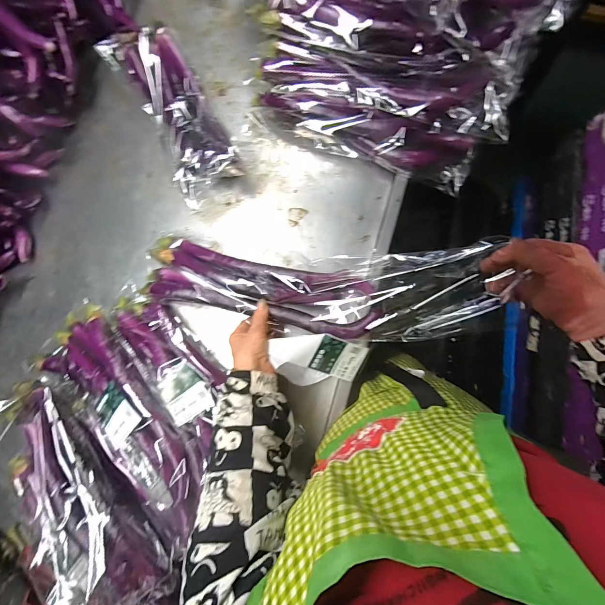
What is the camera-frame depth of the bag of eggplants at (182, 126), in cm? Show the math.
Opposite edges: (99, 41), (199, 207)
True size across the view ≈ 34.8 cm
Apparent size = √((199 − 99)² + (207 − 41)²) = 194 px
Focal length ≈ 300 px
Distance = focal length × true size ÷ apparent size = 300 × 34.8 ÷ 194 = 53.8 cm
